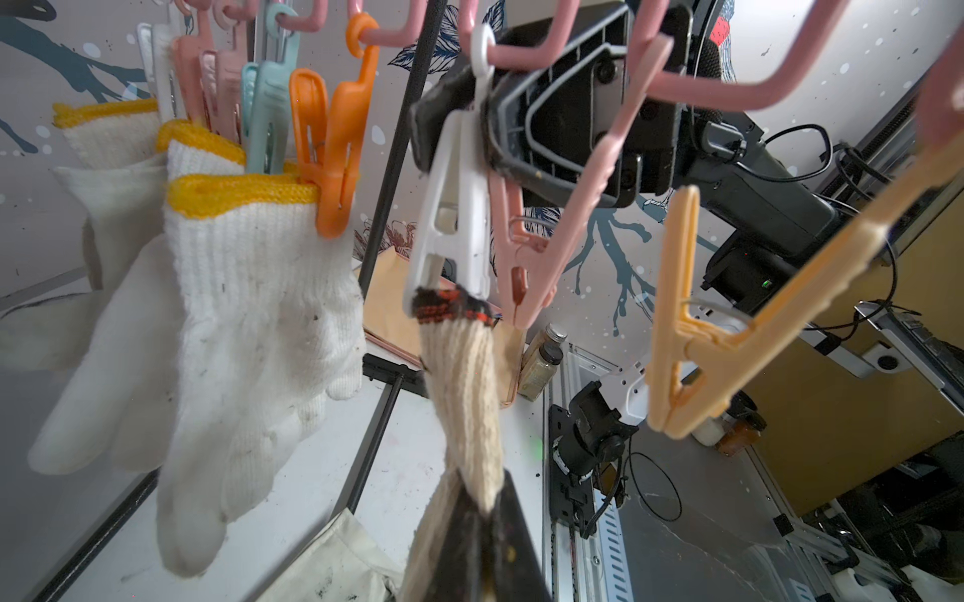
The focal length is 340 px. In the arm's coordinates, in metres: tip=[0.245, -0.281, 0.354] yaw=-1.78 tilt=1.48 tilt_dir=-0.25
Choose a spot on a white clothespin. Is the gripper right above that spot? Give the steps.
White clothespin: at (451, 208)
Where the gripper would land: below the image
Offset right in the image ≈ -0.030 m
Offset up in the image ≈ 0.041 m
Image right, in the arm's axes = (cos(yaw), sin(yaw)) = (cos(-1.78), sin(-1.78)) = (-0.208, -0.978)
Image up, in the arm's axes = (-sin(yaw), cos(yaw)) = (0.978, -0.208)
Move = offset right × image right + offset up × image up = -0.030 × (-0.208, -0.978) + 0.041 × (0.978, -0.208) = (0.046, 0.021) m
Target = tip + move = (0.245, -0.281) + (0.046, 0.021) = (0.291, -0.260) m
Length of the move = √(0.046² + 0.021²) = 0.051 m
Lined up (within 0.02 m)? 0.051 ≥ 0.02, so no
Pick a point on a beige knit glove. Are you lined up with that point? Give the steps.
Beige knit glove: at (463, 376)
Where the gripper would land: below the image
Offset right in the image ≈ -0.017 m
Offset up in the image ≈ 0.004 m
Image right, in the arm's axes = (cos(yaw), sin(yaw)) = (cos(-1.78), sin(-1.78)) = (-0.208, -0.978)
Image up, in the arm's axes = (-sin(yaw), cos(yaw)) = (0.978, -0.208)
Move = offset right × image right + offset up × image up = -0.017 × (-0.208, -0.978) + 0.004 × (0.978, -0.208) = (0.007, 0.016) m
Target = tip + move = (0.245, -0.281) + (0.007, 0.016) = (0.252, -0.265) m
Length of the move = √(0.007² + 0.016²) = 0.017 m
Lined up (within 0.02 m)? 0.017 < 0.02, so yes
